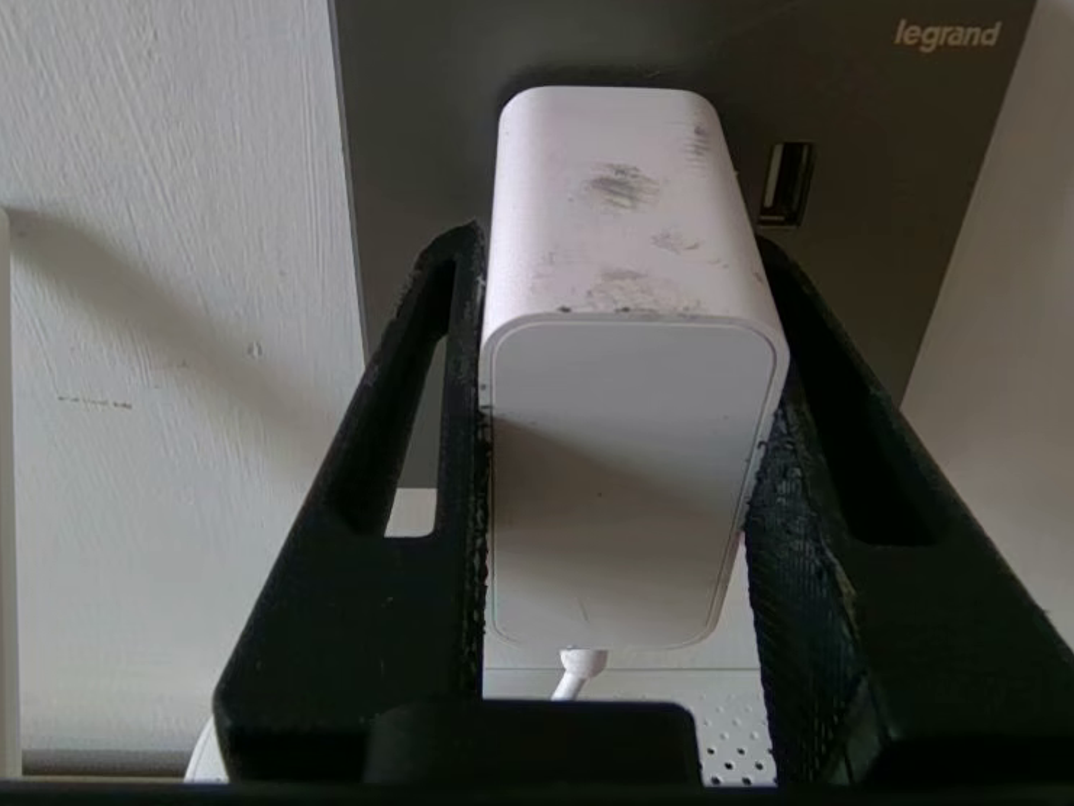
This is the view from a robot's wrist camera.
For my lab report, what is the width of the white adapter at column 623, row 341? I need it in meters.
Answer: ~0.031 meters
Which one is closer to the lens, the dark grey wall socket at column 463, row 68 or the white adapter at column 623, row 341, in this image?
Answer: The white adapter
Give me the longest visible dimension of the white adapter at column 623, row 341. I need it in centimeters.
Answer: ~7.1 centimeters
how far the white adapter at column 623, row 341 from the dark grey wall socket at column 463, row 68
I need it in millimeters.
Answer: ~47 millimeters
